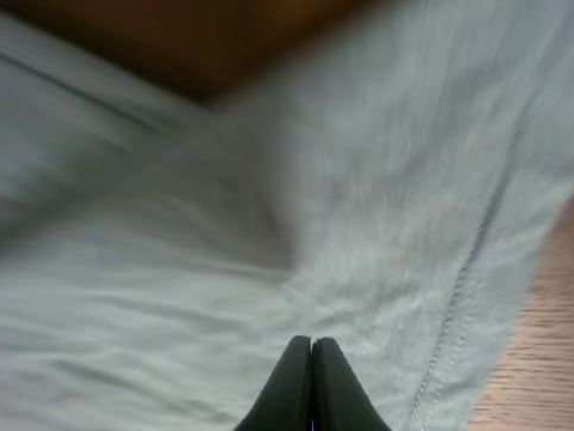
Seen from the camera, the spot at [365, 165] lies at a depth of 4.0 in.
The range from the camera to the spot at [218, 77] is 3.8 in.
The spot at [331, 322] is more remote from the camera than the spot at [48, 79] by 0.9 in.
